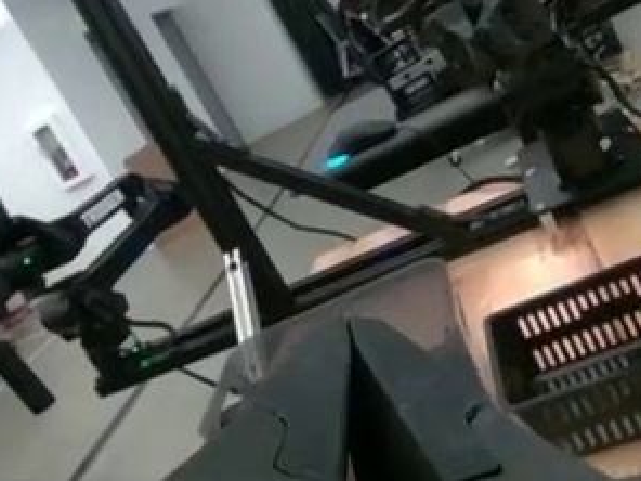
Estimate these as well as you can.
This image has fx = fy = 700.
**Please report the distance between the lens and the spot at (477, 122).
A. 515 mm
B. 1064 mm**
B

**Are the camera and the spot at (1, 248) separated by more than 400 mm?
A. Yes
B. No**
A

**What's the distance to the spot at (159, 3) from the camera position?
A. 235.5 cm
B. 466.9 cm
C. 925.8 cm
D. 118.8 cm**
B

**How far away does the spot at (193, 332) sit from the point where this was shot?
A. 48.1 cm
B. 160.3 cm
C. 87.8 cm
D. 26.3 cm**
C

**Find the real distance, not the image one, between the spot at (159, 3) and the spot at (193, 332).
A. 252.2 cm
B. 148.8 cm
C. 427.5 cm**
C

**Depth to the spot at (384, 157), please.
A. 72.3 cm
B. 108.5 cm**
B

